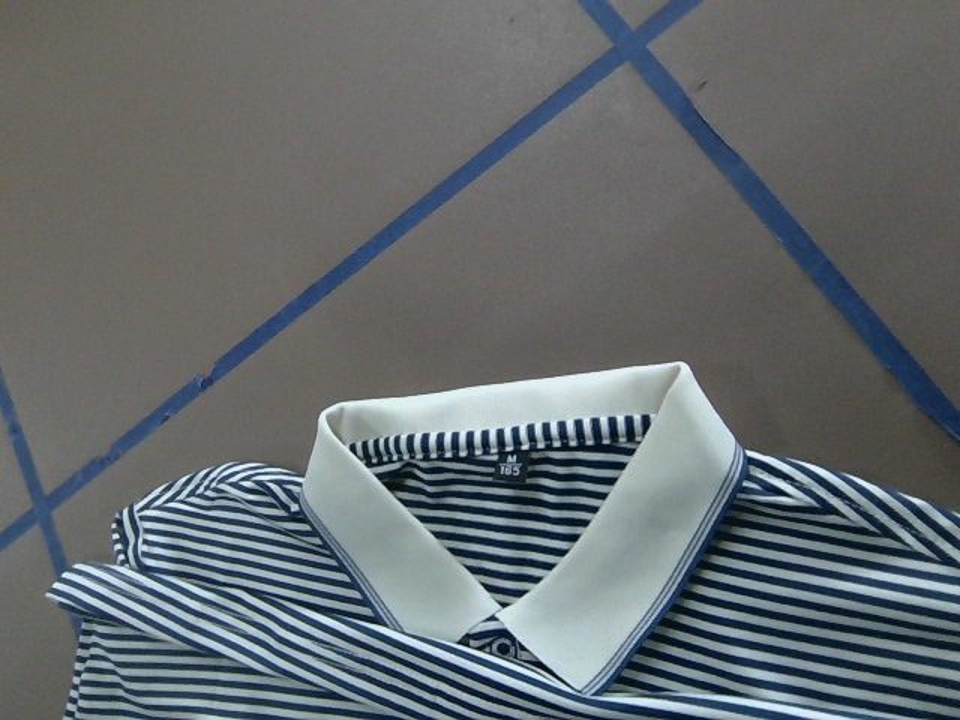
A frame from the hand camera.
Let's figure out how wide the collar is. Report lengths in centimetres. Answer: approx. 11.0 cm
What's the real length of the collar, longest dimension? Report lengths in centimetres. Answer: approx. 15.5 cm
